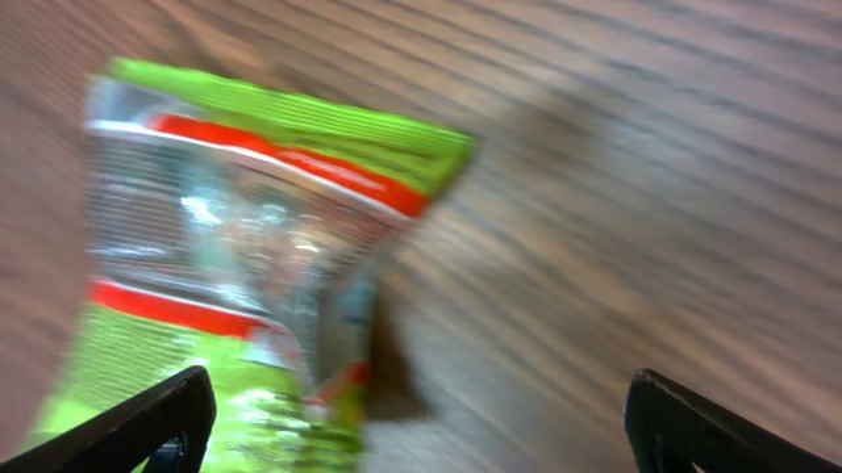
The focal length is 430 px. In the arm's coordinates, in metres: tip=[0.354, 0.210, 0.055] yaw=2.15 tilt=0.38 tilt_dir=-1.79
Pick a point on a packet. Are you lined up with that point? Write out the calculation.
Packet: at (261, 185)
Spot straight below the gripper: (464, 305)
Offset right in the picture ~ -0.076 m
Offset up in the picture ~ 0.041 m
Picture right, in the arm's axes = (cos(yaw), sin(yaw)) = (cos(2.15), sin(2.15)) = (-0.547, 0.837)
Picture up, in the arm's axes = (-sin(yaw), cos(yaw)) = (-0.837, -0.547)
Move = offset right * picture right + offset up * picture up = -0.076 * (-0.547, 0.837) + 0.041 * (-0.837, -0.547) = (0.007, -0.086) m
Goal = tip + move = (0.354, 0.210) + (0.007, -0.086) = (0.361, 0.124) m
Distance to move = sqrt(0.007**2 + (-0.086)**2) = 0.086 m
Lined up (within 0.02 m)? 0.086 >= 0.02, so no
